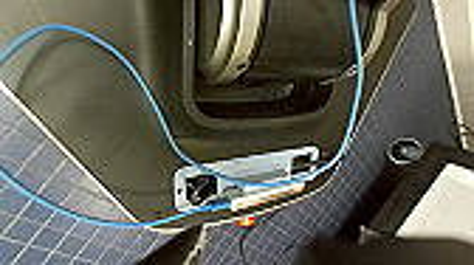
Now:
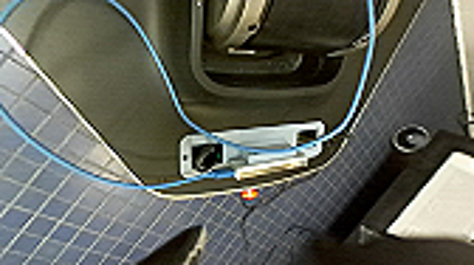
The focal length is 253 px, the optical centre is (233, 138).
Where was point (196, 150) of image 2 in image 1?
[190, 182]
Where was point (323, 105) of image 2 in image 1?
[316, 130]
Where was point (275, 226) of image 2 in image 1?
[274, 245]
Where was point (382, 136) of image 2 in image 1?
[376, 150]
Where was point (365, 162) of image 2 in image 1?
[361, 175]
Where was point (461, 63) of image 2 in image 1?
[448, 76]
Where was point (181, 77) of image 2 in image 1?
[174, 113]
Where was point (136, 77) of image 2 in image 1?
[129, 114]
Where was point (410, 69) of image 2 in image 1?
[400, 83]
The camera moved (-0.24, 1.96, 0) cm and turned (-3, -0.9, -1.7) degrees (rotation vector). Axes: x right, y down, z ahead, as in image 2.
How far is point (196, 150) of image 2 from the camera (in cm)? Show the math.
Match in image 1: (190, 182)
Lens distortion: small
Without the rotation = (190, 182) rotated by (3, 0.9, 1.7) degrees = (193, 167)
Parallax in y = 167 - 150 = 17 px
Pixels from centre = 167 - 138 = 29 px
Depth = (focal length * move down - pixels from centre * move ahead) / parallax = (253 * 1.96 - 29 * 0) / 17 = (495.88 - 0) / 17 = 495.88 / 17 = 29.2 cm
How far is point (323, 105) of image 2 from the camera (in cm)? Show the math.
Match in image 1: (316, 130)
Lens distortion: small
Without the rotation = (316, 130) rotated by (3, 0.9, 1.7) degrees = (321, 119)
Parallax in y = 119 - 105 = 14 px
Pixels from centre = 119 - 138 = -19 px
Depth = (focal length * move down - pixels from centre * move ahead) / parallax = (253 * 1.96 - (-19) * 0) / 14 = (495.88 - 0) / 14 = 495.88 / 14 = 35.4 cm
